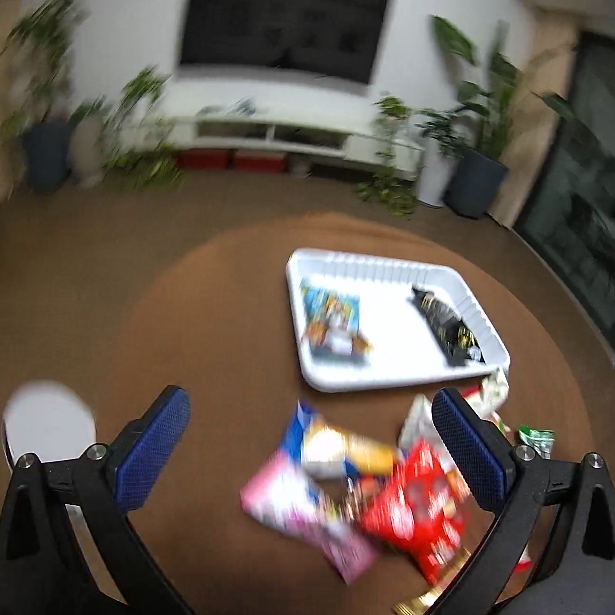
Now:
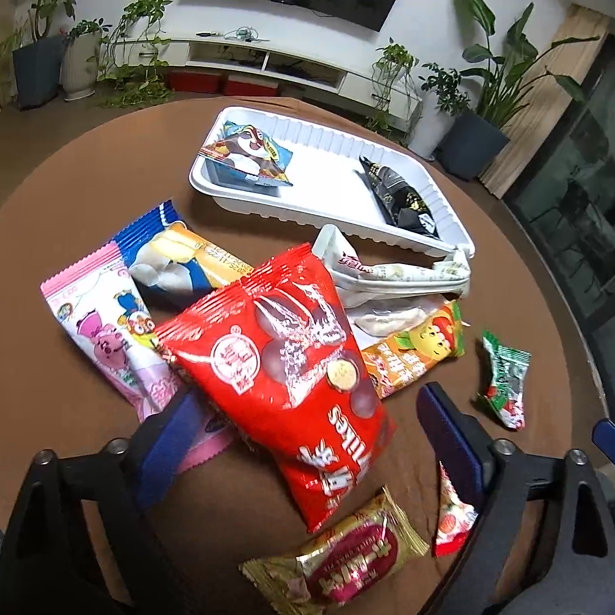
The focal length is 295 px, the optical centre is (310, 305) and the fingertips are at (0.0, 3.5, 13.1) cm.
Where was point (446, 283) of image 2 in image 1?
[494, 408]
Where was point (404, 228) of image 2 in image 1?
[459, 364]
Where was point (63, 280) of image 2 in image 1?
[255, 486]
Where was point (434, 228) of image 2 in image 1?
[480, 355]
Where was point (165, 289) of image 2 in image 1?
[328, 475]
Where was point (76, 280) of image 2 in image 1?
[266, 484]
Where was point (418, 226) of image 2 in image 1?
[468, 357]
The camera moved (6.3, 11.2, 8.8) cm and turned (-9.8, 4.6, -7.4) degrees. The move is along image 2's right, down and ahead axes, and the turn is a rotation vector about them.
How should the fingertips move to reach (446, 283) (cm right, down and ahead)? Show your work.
Same point in image 1: (494, 408)
Lens distortion: too large to triangulate
Estimated depth ≈ 24.0 cm
Right of the camera ≈ 12.1 cm
Down from the camera ≈ -1.9 cm
Offset = (right, down, depth) − fingertips = (12.1, -1.9, 24.0) − (0.0, 3.5, 13.1) = (12.1, -5.4, 10.9) cm
Is that point where the fingertips would close? no
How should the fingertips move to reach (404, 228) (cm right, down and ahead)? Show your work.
Same point in image 1: (459, 364)
Lens distortion: too large to triangulate
Estimated depth ≈ 28.0 cm
Right of the camera ≈ 9.5 cm
Down from the camera ≈ -7.8 cm
Offset = (right, down, depth) − fingertips = (9.5, -7.8, 28.0) − (0.0, 3.5, 13.1) = (9.5, -11.3, 14.9) cm
Is that point where the fingertips would close? no
